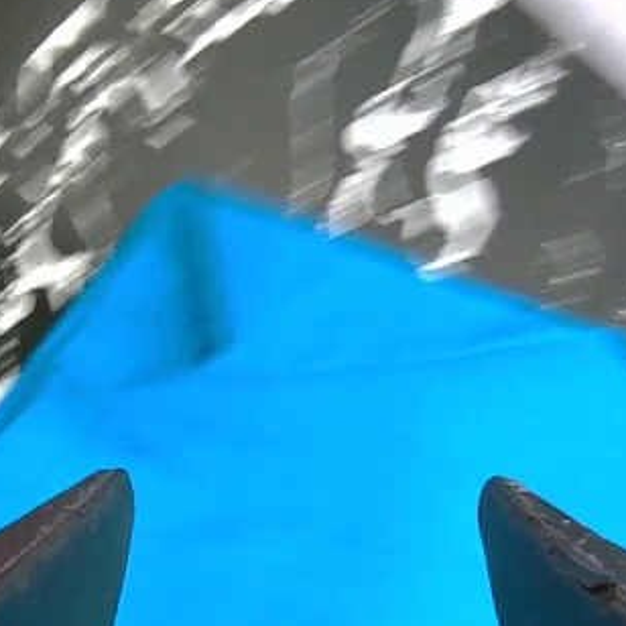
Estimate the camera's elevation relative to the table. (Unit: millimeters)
Approximately 272 mm
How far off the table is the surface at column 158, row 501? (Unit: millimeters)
Approximately 0 mm
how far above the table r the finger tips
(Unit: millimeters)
Approximately 136 mm
